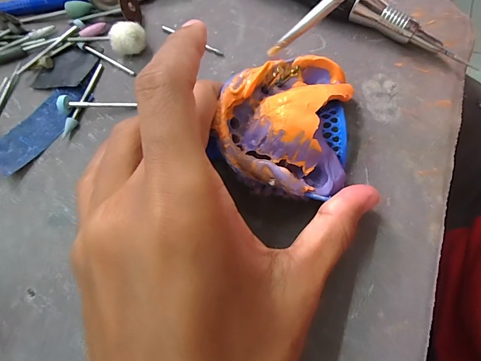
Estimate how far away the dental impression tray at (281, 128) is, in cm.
15.8
